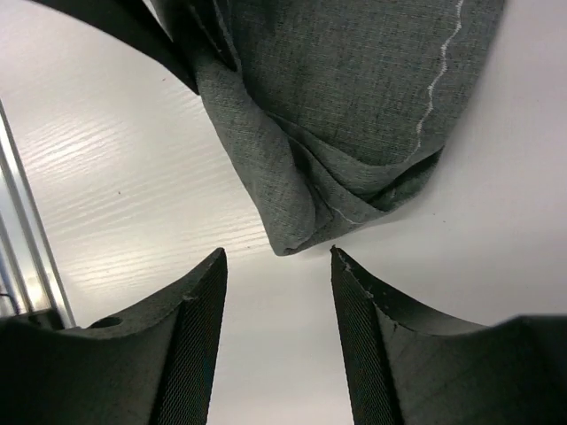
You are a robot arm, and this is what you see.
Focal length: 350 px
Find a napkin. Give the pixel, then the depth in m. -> [292, 212], 0.20 meters
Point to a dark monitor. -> not found
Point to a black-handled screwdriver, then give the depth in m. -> not in frame
